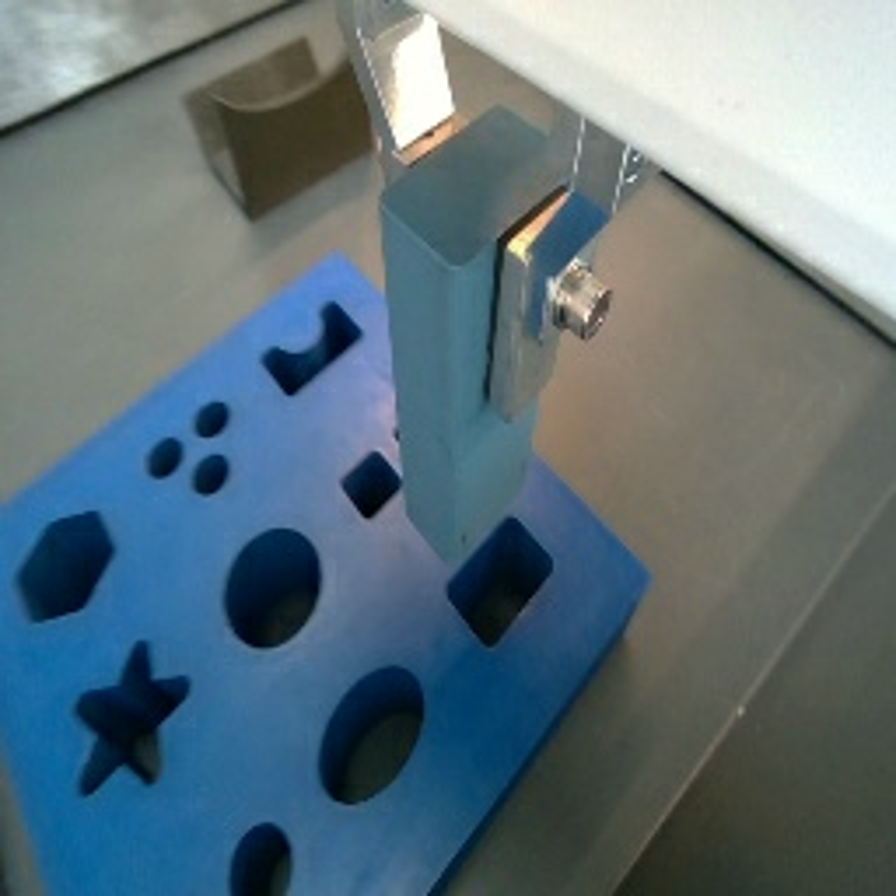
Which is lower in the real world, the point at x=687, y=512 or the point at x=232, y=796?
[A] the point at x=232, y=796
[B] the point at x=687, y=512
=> [B]
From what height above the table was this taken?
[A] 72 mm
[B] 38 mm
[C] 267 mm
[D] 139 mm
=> [C]
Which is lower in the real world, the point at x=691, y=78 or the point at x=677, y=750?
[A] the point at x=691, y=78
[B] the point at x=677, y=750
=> [B]
